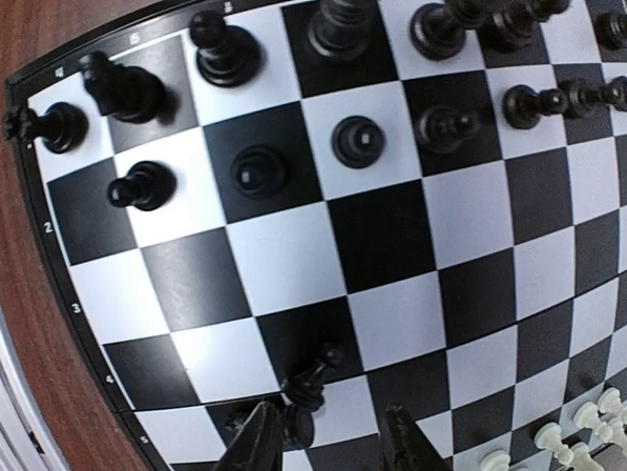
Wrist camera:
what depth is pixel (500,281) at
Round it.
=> It's about 0.12 m away.
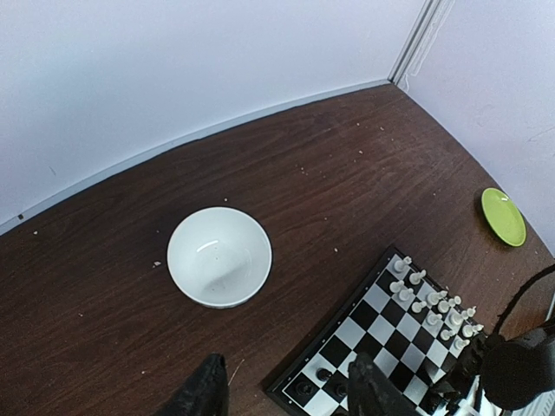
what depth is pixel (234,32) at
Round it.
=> It's about 0.39 m away.
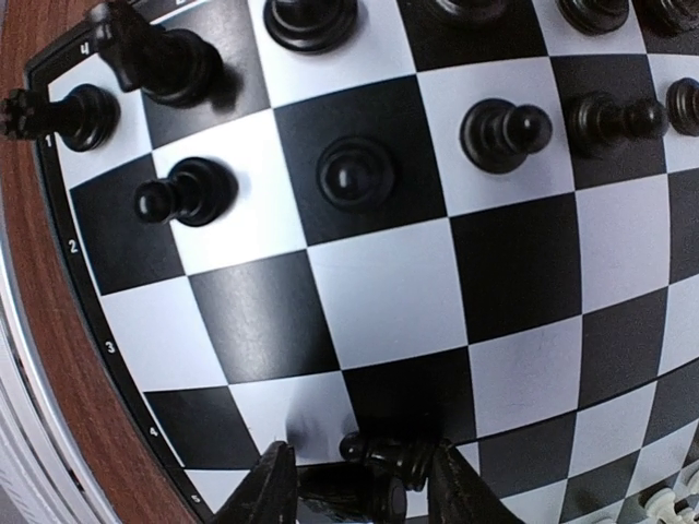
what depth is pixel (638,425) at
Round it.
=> It's about 0.09 m away.
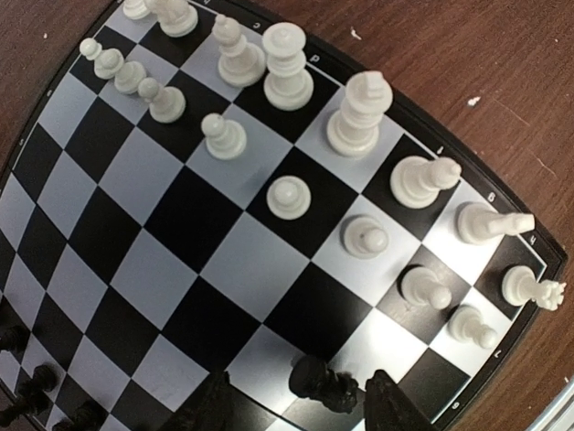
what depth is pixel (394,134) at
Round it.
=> It's about 0.11 m away.
